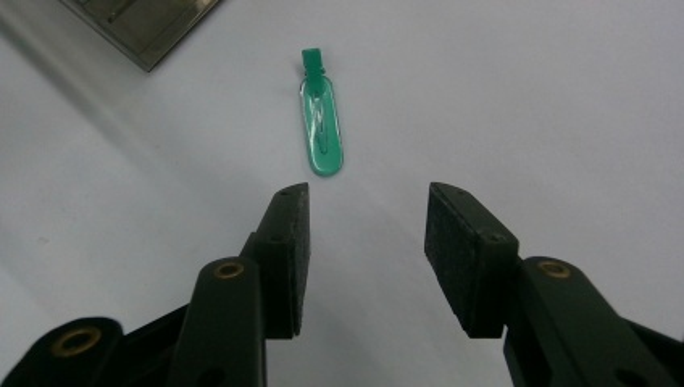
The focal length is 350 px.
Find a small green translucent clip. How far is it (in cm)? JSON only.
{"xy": [323, 142], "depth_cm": 15.3}
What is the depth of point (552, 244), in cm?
15.2
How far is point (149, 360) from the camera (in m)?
0.063
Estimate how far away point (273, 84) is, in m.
0.157
